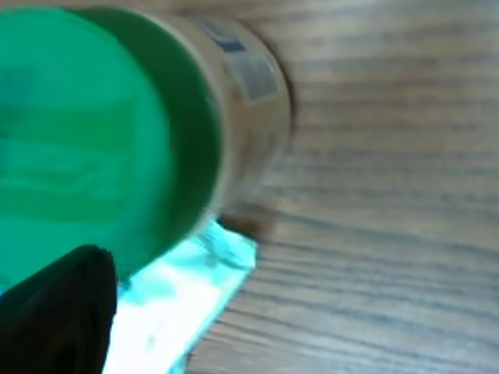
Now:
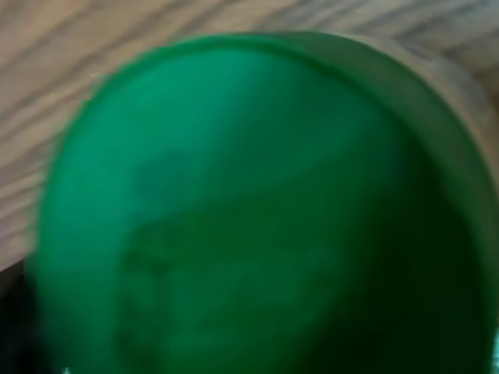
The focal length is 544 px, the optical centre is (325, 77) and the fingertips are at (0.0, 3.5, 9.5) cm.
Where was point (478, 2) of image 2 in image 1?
[305, 15]
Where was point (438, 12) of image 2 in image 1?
[276, 12]
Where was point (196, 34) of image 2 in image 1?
out of view
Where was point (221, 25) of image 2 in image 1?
out of view
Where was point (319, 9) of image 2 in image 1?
out of view
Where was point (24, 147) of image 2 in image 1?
out of view
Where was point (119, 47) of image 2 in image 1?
out of view
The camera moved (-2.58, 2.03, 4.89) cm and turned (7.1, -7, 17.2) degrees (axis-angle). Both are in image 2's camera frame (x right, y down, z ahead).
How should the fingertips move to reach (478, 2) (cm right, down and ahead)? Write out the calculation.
In image 1: (305, 15)
Lens distortion: small
Without the rotation = (305, 15) rotated by (-7.1, 7, -17.2) degrees = (363, 80)
Parallax in x = 363 − 478 = -115 px
Pixels from centre = 363 − 325 = 38 px
Depth = (focal length × move right − pixels from centre × move ahead) ÷ parallax = (544 × (-2.58) − 38 × 4.89) ÷ (-115) = (-1403.52 − 185.82) ÷ (-115) = -1589.34 ÷ (-115) = 13.8 cm
Right of the camera = (x − centre x) × depth ÷ focal length = (478 − 325) × 13.8 ÷ 544 = 3.9 cm
Down from the camera = (y − centre y) × depth ÷ focal length = (2 − 77) × 13.8 ÷ 544 = -1.9 cm
From the fingertips = (right, down, depth) − fingertips = (3.9, -1.9, 13.8) − (0.0, 3.5, 9.5) = (3.9, -5.4, 4.3) cm
Between the fingers? no
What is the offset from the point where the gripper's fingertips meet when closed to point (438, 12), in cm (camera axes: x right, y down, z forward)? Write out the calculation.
In image 1: (276, 12)
Lens distortion: small
Without the rotation = (276, 12) rotated by (-7.1, 7, -17.2) degrees = (335, 86)
Parallax in x = 335 − 438 = -103 px
Pixels from centre = 335 − 325 = 10 px
Depth = (focal length × move right − pixels from centre × move ahead) ÷ parallax = (544 × (-2.58) − 10 × 4.89) ÷ (-103) = (-1403.52 − 48.9) ÷ (-103) = -1452.42 ÷ (-103) = 14.1 cm
Right of the camera = (x − centre x) × depth ÷ focal length = (438 − 325) × 14.1 ÷ 544 = 2.9 cm
Down from the camera = (y − centre y) × depth ÷ focal length = (12 − 77) × 14.1 ÷ 544 = -1.7 cm
From the fingertips = (right, down, depth) − fingertips = (2.9, -1.7, 14.1) − (0.0, 3.5, 9.5) = (2.9, -5.2, 4.6) cm
Between the fingers? no
